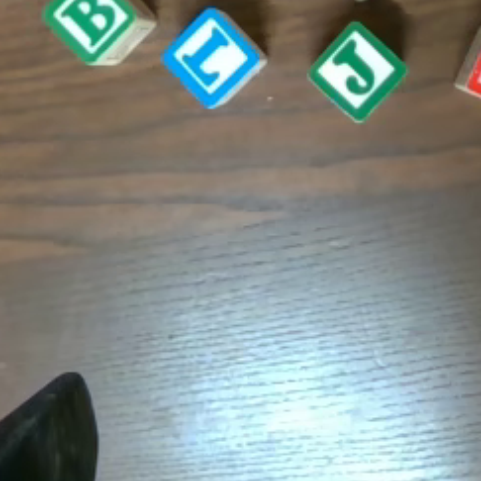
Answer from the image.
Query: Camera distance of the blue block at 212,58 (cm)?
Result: 26.2 centimeters
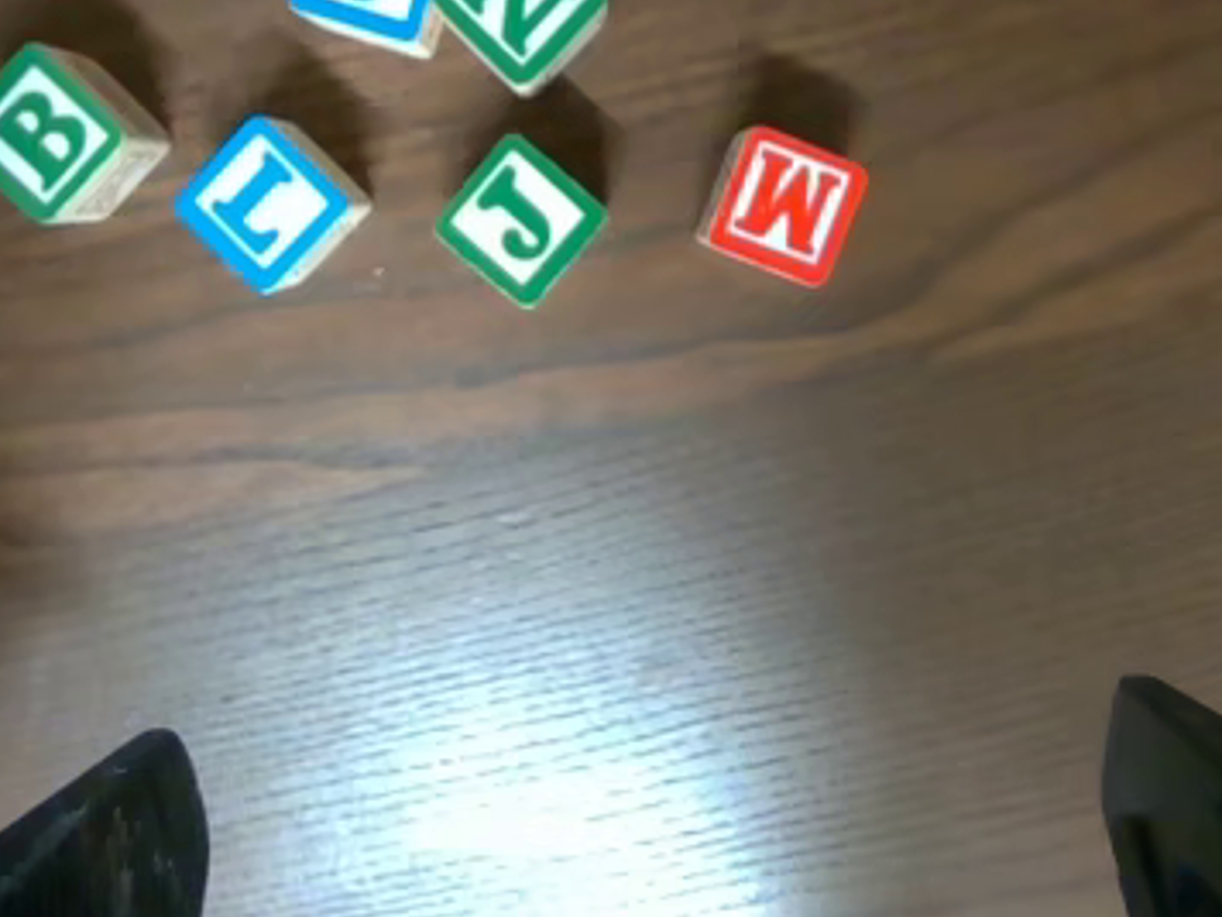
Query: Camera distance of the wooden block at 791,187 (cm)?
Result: 25.9 centimeters
